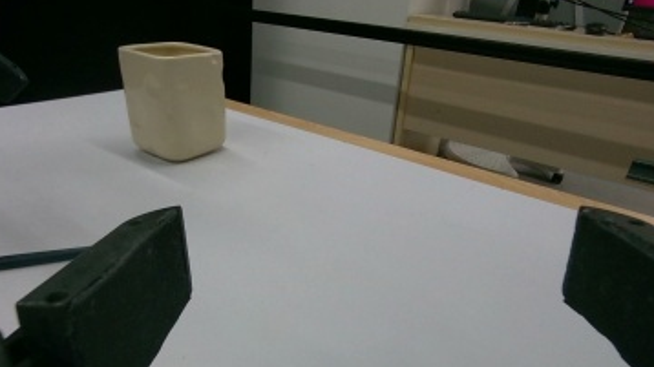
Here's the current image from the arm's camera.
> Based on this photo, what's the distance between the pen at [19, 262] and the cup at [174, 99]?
Between the pen at [19, 262] and the cup at [174, 99], the distance is 19.1 cm.
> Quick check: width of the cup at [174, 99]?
The physical width of the cup at [174, 99] comes out to 9.6 cm.
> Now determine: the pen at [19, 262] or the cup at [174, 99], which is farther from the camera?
Checking the pen at [19, 262] against the cup at [174, 99], the farther from the camera turns out to be the cup.
